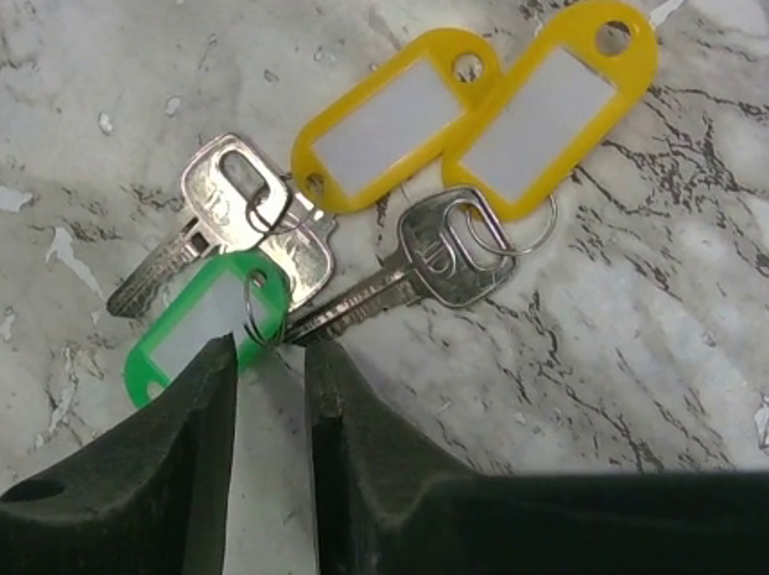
Suppose the green-tagged key at pixel (237, 280) gets bumped rightward in the photo. Does that move it toward the centre?
Answer:
Yes.
Moving the green-tagged key at pixel (237, 280) which way, right or left, would make it less off-centre in the picture?
Answer:
Right.
Reading the photo row by row from the bottom, which of the silver key at pixel (432, 262) or the yellow tag at pixel (397, 119) would you reach first?
Answer:
The silver key.
Cropping in from just one edge, from which edge, top or bottom, would the green-tagged key at pixel (237, 280) survive longer than the yellow tag at pixel (397, 119)?
Answer:
Top.
